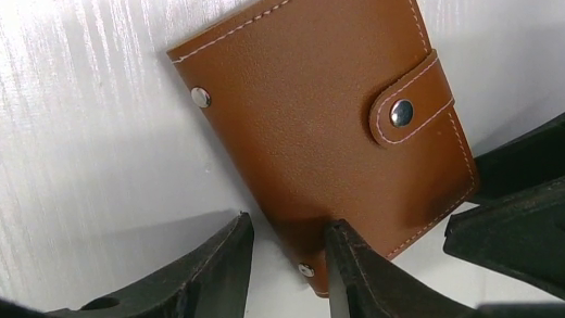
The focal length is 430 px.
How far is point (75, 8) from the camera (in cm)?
11.6
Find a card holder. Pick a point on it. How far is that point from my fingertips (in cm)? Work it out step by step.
Where the fingertips would meet: at (282, 229), depth ~ 14.9 cm
Card holder: at (321, 88), depth ~ 13.4 cm
Forward = object depth - fingertip depth = 13.4 - 14.9 = -1.5 cm
Right of the fingertips ~ 1.3 cm
Down from the fingertips ~ -4.6 cm
Distance = sqrt(forward**2 + right**2 + down**2) = sqrt((-1.5)**2 + 1.3**2 + (-4.6)**2) = 5.0 cm
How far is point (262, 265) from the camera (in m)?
0.16
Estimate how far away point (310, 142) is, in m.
0.14
